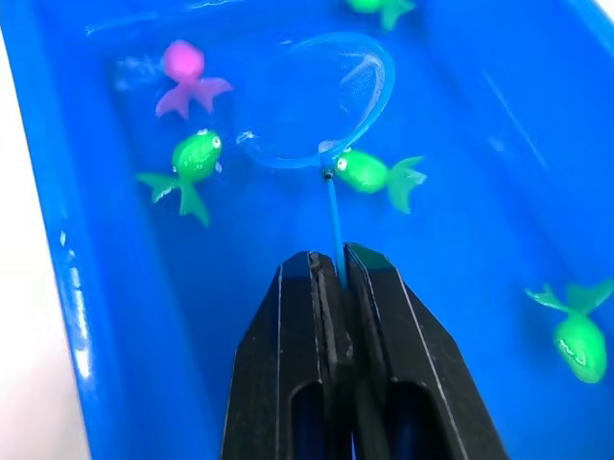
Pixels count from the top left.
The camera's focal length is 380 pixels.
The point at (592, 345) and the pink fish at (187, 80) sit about 8 inches from each other.
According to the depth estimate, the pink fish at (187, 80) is 7 inches from the camera.
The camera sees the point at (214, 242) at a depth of 6 inches.
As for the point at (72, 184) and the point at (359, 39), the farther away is the point at (359, 39).
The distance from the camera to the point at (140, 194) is 6 inches.
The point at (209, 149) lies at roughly 6 inches from the camera.
